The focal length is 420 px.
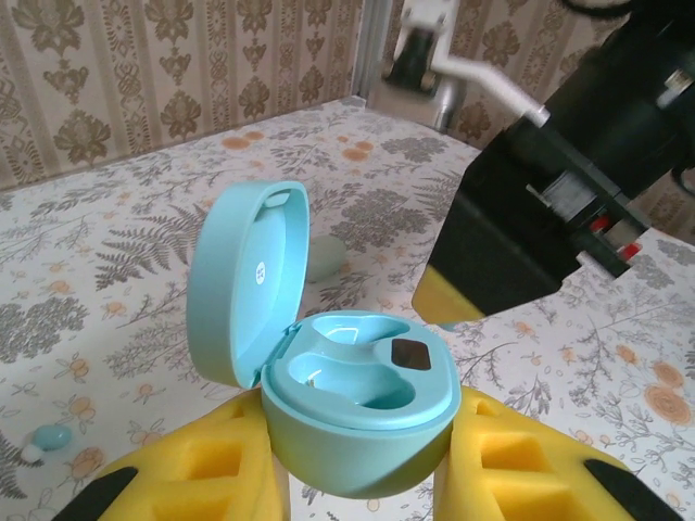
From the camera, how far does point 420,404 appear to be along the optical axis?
0.237 feet

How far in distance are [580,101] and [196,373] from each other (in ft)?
1.019

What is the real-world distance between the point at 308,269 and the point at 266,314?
33.0 centimetres

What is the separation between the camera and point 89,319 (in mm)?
356

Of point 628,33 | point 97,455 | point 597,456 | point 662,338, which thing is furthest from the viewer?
point 662,338

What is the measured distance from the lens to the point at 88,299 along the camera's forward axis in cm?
37.1

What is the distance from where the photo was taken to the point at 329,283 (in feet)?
1.426

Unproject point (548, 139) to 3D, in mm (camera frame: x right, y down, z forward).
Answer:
(68, -42, 144)

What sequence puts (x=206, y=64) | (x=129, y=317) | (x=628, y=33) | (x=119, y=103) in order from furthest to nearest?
(x=206, y=64) > (x=119, y=103) > (x=129, y=317) > (x=628, y=33)

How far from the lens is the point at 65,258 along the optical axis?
0.403 meters

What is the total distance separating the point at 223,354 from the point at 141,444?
0.272 meters

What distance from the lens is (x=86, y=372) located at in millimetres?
318

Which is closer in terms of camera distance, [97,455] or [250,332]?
[250,332]

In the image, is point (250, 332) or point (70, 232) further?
point (70, 232)

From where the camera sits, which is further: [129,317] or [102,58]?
[102,58]

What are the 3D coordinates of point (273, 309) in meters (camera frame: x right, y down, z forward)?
(-0.020, 0.013, 0.109)

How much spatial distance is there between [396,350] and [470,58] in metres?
0.794

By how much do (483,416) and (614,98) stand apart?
5.67 inches

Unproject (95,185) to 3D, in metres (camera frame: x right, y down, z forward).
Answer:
(-0.306, -0.091, 0.501)

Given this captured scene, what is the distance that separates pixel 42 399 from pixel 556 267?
343 mm

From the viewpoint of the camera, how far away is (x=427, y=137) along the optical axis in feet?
2.491

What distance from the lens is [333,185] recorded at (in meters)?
0.586

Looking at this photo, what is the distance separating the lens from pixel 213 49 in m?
0.617
